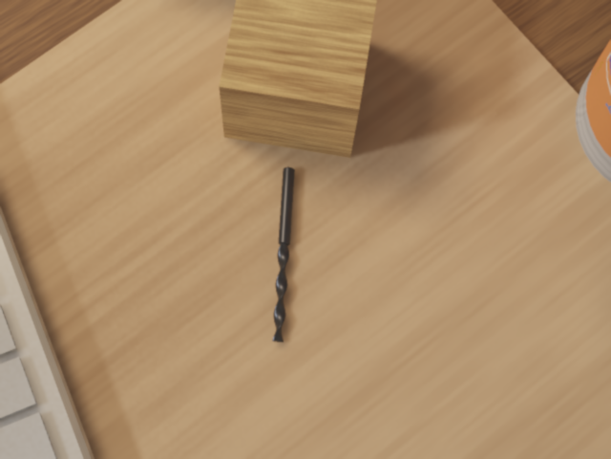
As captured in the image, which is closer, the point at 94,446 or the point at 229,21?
the point at 94,446

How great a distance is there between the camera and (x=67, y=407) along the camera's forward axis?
1.245ft

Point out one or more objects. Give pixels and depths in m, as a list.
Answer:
- cube [296, 73]: 0.380 m

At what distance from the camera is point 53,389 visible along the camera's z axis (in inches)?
14.97

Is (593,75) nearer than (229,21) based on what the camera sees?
Yes

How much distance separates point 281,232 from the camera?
40.8 centimetres

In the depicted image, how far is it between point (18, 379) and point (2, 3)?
14.2 cm

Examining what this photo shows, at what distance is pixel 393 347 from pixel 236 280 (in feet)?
0.189

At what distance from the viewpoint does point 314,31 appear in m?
0.384

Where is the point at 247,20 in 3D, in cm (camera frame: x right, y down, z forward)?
(-1.9, -6.7, 38.5)

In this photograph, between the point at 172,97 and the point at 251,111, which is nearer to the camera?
the point at 251,111

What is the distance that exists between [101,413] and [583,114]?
0.631ft

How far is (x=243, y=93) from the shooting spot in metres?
0.380

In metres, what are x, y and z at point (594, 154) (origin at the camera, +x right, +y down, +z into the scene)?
(0.100, -0.026, 0.416)

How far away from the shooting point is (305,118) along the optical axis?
0.391 meters

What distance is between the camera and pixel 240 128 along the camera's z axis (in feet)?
1.346

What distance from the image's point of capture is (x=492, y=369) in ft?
1.313

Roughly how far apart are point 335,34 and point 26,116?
0.116 meters
